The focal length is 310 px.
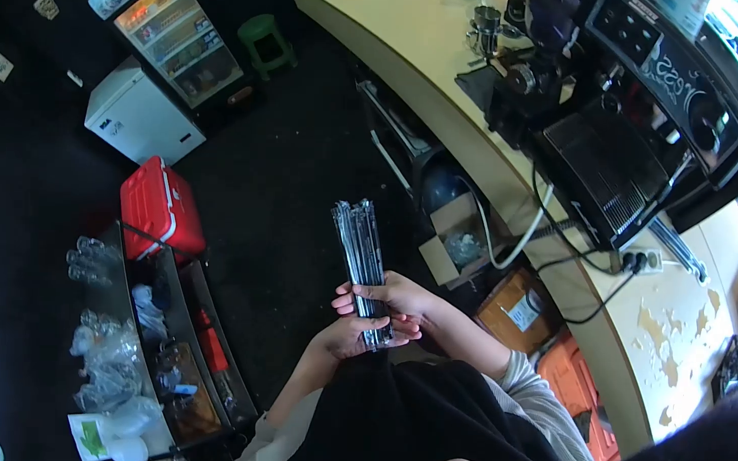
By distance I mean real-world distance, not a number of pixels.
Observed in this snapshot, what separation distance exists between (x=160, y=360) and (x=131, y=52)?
1.837 m

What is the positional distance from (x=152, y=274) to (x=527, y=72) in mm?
1690

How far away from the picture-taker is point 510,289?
3.672 ft

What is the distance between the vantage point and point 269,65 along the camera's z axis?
2120 mm

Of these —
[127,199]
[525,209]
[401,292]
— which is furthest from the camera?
[127,199]

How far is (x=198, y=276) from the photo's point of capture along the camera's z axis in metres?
1.605

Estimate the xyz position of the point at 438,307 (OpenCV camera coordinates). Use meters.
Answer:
(0.102, 0.110, 0.437)

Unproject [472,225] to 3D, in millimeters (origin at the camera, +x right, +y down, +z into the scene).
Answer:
(447, -25, 1296)

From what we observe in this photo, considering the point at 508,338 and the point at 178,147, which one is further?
the point at 178,147

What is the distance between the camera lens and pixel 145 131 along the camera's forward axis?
1658 millimetres

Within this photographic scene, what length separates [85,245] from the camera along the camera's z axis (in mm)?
903

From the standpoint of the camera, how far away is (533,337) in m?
1.042

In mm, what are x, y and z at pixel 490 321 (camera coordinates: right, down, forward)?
(482, 346, 1122)

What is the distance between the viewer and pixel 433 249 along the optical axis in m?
1.184

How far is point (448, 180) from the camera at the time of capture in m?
1.241

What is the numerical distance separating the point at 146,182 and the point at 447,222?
1655mm

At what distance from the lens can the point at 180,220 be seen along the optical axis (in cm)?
149.2

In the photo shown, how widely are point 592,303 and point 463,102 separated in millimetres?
553

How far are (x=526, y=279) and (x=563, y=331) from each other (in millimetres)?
265

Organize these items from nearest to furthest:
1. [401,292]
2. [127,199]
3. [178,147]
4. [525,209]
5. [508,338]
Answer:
[401,292]
[525,209]
[508,338]
[127,199]
[178,147]

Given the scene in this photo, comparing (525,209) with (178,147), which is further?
(178,147)

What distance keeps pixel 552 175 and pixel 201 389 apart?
148.5 cm
